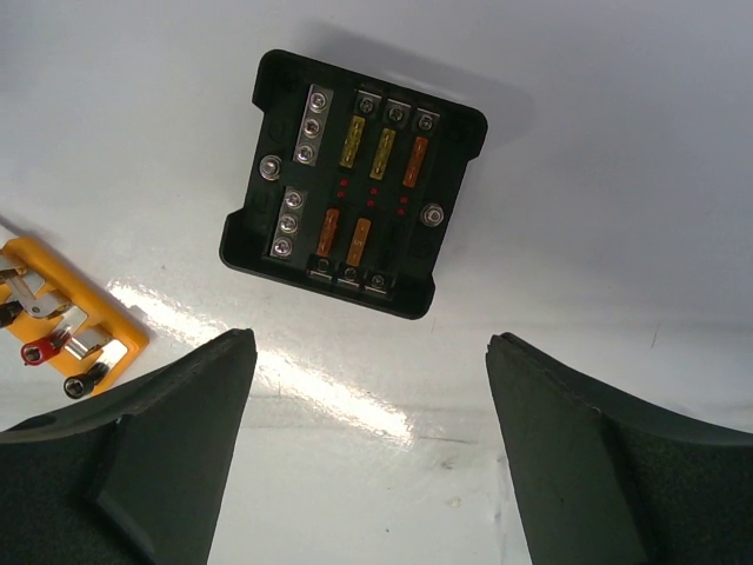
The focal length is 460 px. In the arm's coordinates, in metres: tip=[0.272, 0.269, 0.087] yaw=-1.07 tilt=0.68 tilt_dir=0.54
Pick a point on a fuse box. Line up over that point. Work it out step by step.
Fuse box: at (353, 183)
Spot straight below the gripper: (369, 307)
Offset right in the picture ≈ -0.006 m
Offset up in the picture ≈ 0.050 m
Picture right, in the arm's axes = (cos(yaw), sin(yaw)) = (cos(-1.07), sin(-1.07)) = (0.480, -0.877)
Picture up, in the arm's axes = (-sin(yaw), cos(yaw)) = (0.877, 0.480)
Move = offset right × picture right + offset up × picture up = -0.006 × (0.480, -0.877) + 0.050 × (0.877, 0.480) = (0.041, 0.029) m
Target = tip + move = (0.272, 0.269) + (0.041, 0.029) = (0.313, 0.298) m
Length of the move = √(0.041² + 0.029²) = 0.050 m
Already lined up (within 0.02 m)? 0.050 ≥ 0.02, so no
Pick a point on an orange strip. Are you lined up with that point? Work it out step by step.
Orange strip: at (60, 324)
Spot straight below the gripper: (369, 307)
Offset right in the picture ≈ -0.148 m
Offset up in the picture ≈ -0.015 m
Picture right, in the arm's axes = (cos(yaw), sin(yaw)) = (cos(-1.07), sin(-1.07)) = (0.480, -0.877)
Picture up, in the arm's axes = (-sin(yaw), cos(yaw)) = (0.877, 0.480)
Move = offset right × picture right + offset up × picture up = -0.148 × (0.480, -0.877) + (-0.015) × (0.877, 0.480) = (-0.084, 0.123) m
Target = tip + move = (0.272, 0.269) + (-0.084, 0.123) = (0.188, 0.392) m
Length of the move = √((-0.084)² + 0.123²) = 0.149 m
Lined up (within 0.02 m)? 0.149 ≥ 0.02, so no
